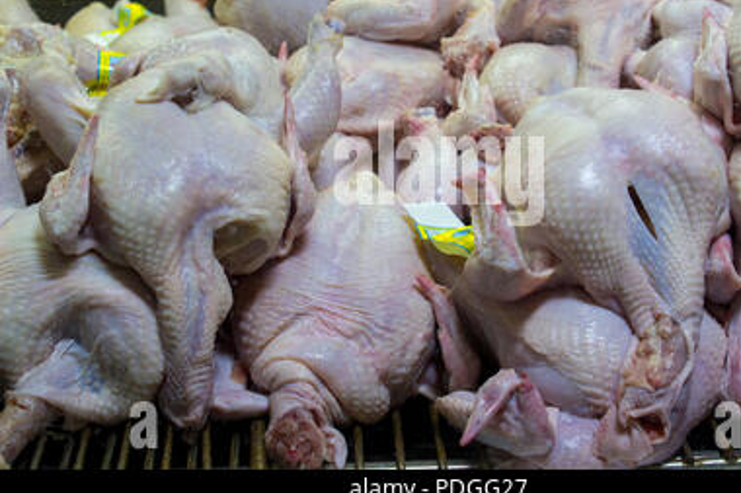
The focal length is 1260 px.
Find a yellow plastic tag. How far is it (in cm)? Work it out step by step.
Location: (441, 228)
Edges: (406, 203), (474, 250)
Span in the image = sqrt((474 - 406)^2 + (250 - 203)^2) = 83 px
True span ≈ 7.1 cm
Depth = focal length * true span / span in the image = 1260 * 7.1 / 83 = 107.8 cm
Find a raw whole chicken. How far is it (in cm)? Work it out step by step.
Location: (624, 232)
Edges: (601, 92), (656, 443)
Span in the image = sqrt((656 - 601)^2 + (443 - 92)^2) = 355 px
True span ≈ 28.8 cm
Depth = focal length * true span / span in the image = 1260 * 28.8 / 355 = 102.2 cm
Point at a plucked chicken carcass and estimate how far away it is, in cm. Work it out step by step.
Location: (184, 201)
Edges: (180, 423), (188, 37)
Span in the image = sqrt((188 - 180)^2 + (423 - 37)^2) = 386 px
True span ≈ 30.8 cm
Depth = focal length * true span / span in the image = 1260 * 30.8 / 386 = 100.5 cm
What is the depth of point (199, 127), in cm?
102.7
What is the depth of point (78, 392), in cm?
100.8
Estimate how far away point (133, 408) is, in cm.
102.0
